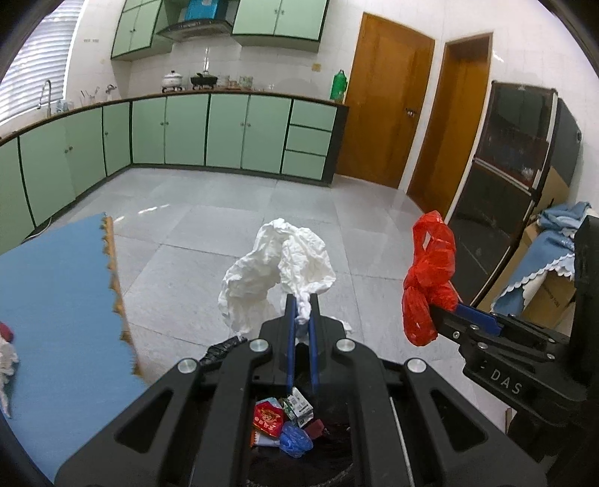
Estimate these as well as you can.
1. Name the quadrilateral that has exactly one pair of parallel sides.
A quadrilateral with exactly one pair of parallel sides is a trapezoid, also called a trapezium in British English.
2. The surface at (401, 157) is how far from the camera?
94.9 in
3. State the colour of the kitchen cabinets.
The kitchen cabinets are light green.
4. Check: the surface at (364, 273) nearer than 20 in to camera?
No
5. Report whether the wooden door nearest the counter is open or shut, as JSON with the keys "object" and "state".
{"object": "wooden door nearest the counter", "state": "shut"}
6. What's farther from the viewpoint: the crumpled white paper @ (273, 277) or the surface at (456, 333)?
The crumpled white paper @ (273, 277)
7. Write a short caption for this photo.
A gripper holds a crumpled white item above a bin in a tiled kitchen.
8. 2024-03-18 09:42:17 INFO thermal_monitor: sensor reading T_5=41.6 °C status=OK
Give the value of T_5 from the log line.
41.6 °C
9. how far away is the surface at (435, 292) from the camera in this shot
5.4 in
